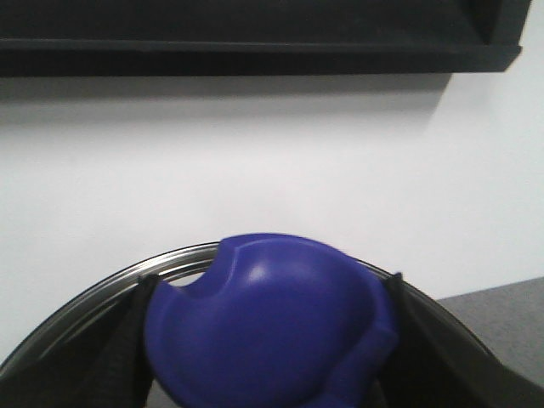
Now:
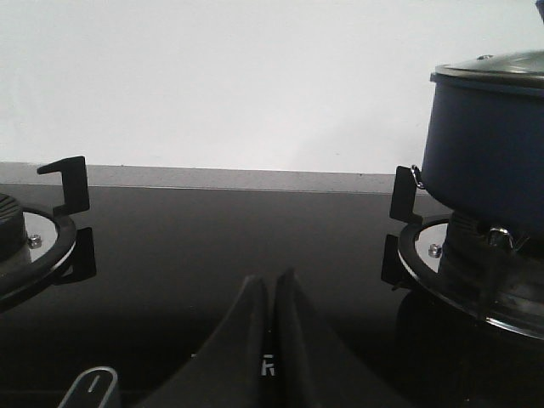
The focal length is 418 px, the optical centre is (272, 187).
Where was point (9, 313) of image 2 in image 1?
out of view
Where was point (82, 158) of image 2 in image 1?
out of view
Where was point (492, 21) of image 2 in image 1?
[335, 171]
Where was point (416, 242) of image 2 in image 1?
out of view
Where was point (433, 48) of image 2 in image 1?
[271, 207]
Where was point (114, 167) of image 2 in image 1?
out of view
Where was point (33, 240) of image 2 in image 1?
out of view
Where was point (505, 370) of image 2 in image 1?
out of view
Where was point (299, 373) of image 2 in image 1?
on the gripper
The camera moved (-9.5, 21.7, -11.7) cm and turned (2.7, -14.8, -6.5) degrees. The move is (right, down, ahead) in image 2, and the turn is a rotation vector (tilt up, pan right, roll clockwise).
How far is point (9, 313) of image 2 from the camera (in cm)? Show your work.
Match in image 1: out of view, so can't triangulate
Depth ≈ 26.2 cm
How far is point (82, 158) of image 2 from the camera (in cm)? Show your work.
Match in image 1: out of view, so can't triangulate
Depth ≈ 35.9 cm
